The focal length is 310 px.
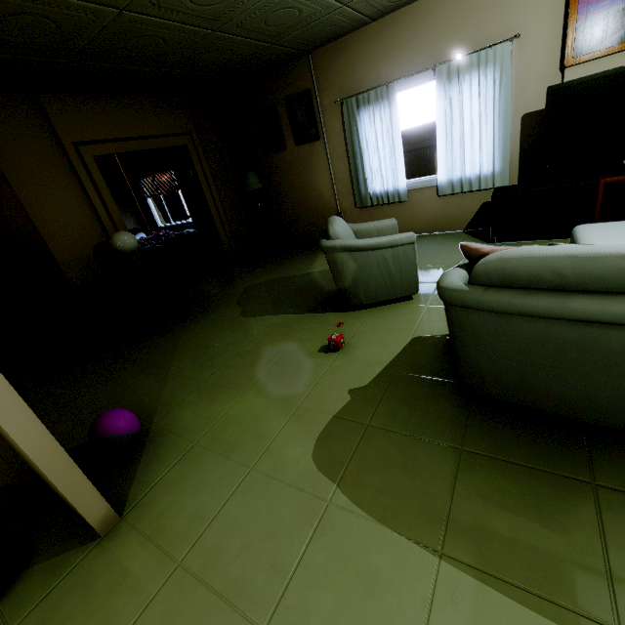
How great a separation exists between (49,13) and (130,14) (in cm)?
56

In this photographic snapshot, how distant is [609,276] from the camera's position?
1161 mm

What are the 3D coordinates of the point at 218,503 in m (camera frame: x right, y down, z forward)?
(-0.49, 0.98, 1.61)

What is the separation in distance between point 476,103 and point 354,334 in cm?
341

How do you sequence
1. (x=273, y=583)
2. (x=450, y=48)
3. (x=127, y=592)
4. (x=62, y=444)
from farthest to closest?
(x=450, y=48) > (x=62, y=444) > (x=127, y=592) > (x=273, y=583)

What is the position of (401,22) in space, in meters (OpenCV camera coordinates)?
(1.11, -3.59, 3.88)

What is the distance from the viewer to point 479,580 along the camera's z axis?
110cm

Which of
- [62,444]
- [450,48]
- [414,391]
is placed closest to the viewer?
[414,391]

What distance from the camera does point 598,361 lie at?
1267 mm

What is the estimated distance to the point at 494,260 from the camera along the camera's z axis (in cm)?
140

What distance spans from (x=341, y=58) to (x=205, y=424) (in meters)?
5.00

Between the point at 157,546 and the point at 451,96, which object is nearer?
the point at 157,546

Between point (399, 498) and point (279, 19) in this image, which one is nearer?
point (399, 498)

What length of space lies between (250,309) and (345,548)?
9.51 feet

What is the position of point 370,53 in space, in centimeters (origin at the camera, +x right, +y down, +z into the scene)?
(78, -347, 418)

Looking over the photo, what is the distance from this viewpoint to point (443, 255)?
3.95 metres

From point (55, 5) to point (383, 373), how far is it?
3479 millimetres

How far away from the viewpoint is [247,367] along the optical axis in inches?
106

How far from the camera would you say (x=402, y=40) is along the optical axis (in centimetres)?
395

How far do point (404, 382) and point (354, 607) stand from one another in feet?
4.01

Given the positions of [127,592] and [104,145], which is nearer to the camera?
[127,592]

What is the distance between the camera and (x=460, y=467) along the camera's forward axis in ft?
4.86

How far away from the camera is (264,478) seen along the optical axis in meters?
1.68
